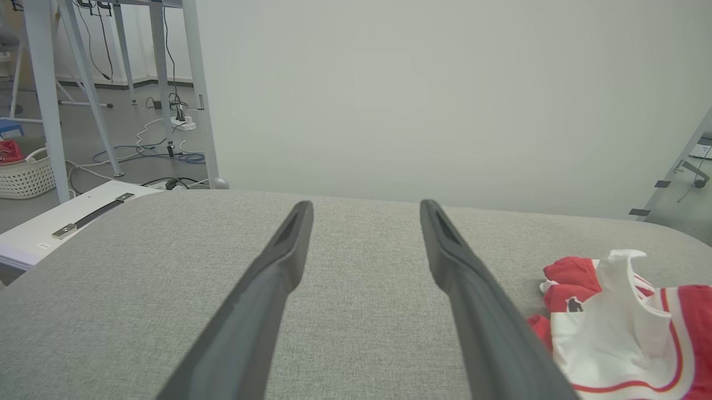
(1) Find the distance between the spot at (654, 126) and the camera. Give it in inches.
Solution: roughly 23.9 in
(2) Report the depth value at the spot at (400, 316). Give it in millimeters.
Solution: roughly 259 mm
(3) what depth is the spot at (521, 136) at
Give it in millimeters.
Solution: roughly 628 mm
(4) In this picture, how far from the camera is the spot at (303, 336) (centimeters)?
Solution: roughly 23.4 cm
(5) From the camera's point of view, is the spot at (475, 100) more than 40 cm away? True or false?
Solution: true
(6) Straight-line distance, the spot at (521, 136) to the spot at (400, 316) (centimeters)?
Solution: roughly 56.2 cm
